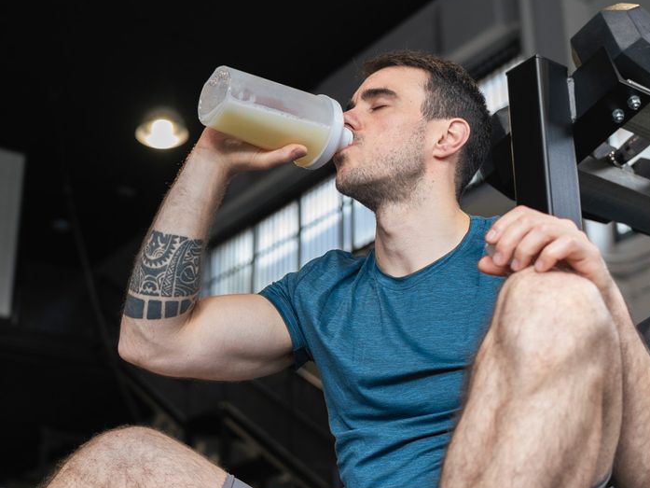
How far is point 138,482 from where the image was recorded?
117cm

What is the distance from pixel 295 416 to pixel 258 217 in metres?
1.67

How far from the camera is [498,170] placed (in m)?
1.43

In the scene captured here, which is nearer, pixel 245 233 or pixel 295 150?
pixel 295 150

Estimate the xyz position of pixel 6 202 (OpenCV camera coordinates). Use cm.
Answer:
(-196, -25, 604)

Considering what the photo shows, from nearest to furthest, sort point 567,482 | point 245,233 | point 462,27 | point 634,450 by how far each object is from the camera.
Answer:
1. point 567,482
2. point 634,450
3. point 462,27
4. point 245,233

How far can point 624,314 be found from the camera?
0.94 metres

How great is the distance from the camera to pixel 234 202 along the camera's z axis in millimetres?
6332

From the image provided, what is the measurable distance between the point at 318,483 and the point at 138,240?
146 inches

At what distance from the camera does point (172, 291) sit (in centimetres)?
136

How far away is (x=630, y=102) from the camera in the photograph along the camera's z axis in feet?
4.13

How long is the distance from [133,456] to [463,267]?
487 millimetres

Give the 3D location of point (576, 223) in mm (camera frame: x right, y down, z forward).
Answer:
(306, -25, 1209)

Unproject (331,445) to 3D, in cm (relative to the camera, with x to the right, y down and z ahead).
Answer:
(3, 93, 457)

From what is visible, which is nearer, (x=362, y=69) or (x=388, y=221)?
(x=388, y=221)

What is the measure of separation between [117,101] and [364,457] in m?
4.95

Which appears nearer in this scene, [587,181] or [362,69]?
[587,181]

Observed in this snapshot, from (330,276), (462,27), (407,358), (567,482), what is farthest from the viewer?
(462,27)

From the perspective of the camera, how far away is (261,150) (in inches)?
54.2

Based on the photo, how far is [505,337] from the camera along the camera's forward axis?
851mm

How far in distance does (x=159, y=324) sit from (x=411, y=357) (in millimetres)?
364

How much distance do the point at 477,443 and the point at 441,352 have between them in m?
0.37

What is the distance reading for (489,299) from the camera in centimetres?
124
